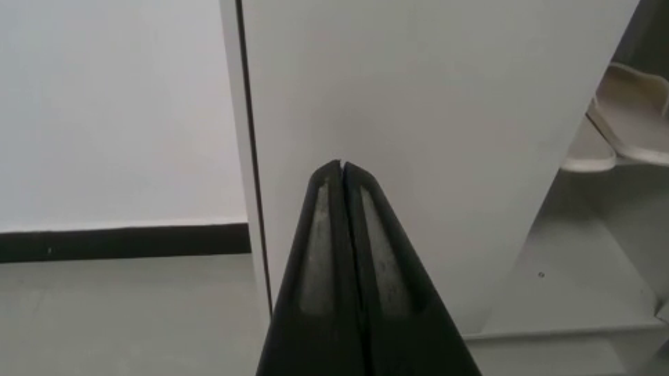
* **the white slippers at <632, 115> distance from viewpoint:** 49.3 centimetres.
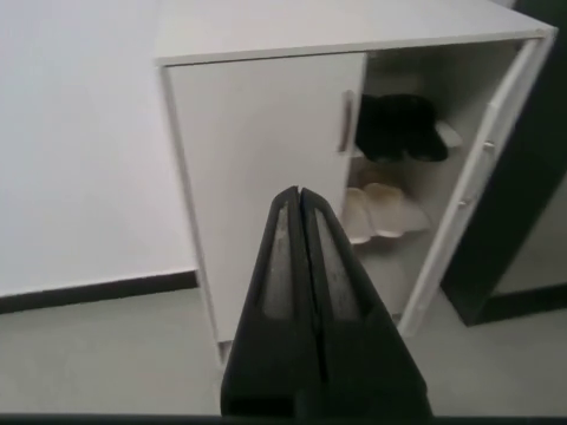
* **the pale slippers at <380, 213> distance from viewpoint:** 85.4 centimetres.
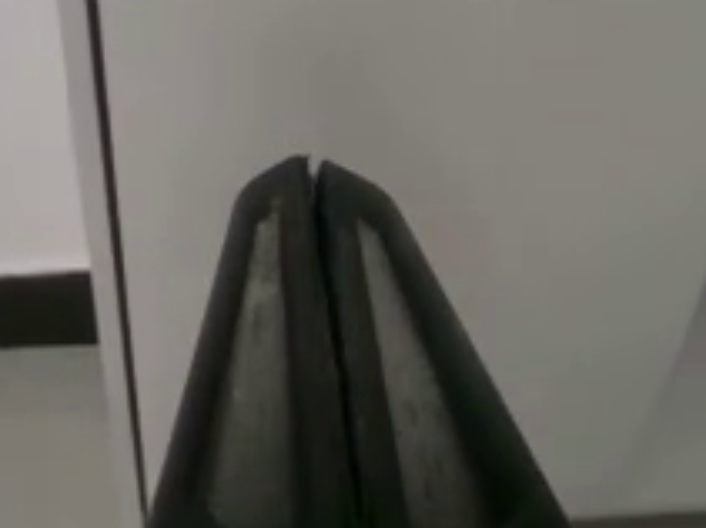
* **the point at <135, 258> distance from viewpoint:** 40.2 centimetres.
